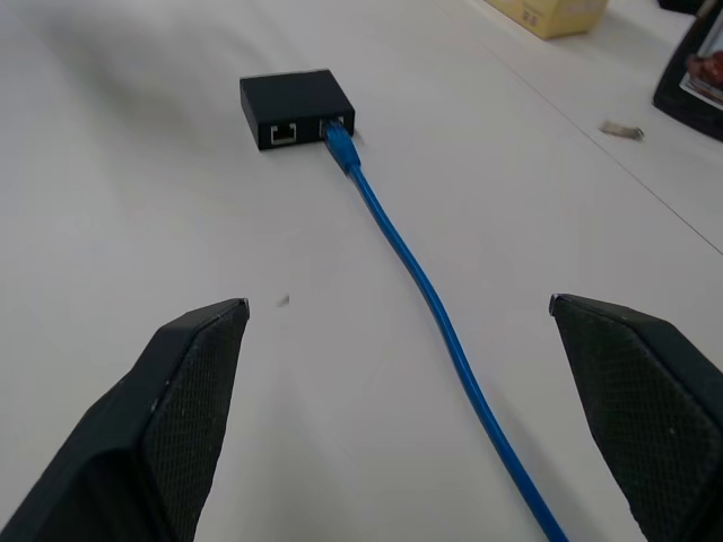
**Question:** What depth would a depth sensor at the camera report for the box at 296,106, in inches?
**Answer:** I'd say 9.5 in.

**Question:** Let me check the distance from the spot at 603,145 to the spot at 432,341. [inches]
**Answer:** approx 8.1 in

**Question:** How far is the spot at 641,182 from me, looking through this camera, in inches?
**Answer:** 10.9 in, roughly.

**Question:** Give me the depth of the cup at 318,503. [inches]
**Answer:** I'd need a view that shows the cup, and this one doesn't.

